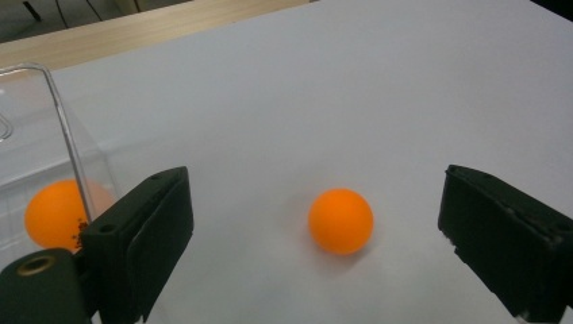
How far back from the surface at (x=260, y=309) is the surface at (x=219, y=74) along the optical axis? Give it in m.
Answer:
0.109m
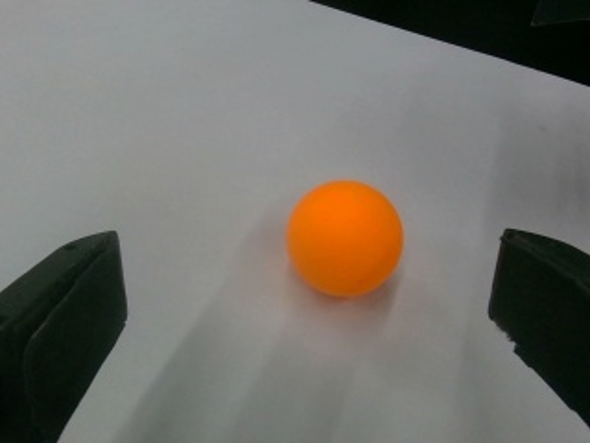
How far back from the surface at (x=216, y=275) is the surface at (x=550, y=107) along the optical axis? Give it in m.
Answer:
0.125m
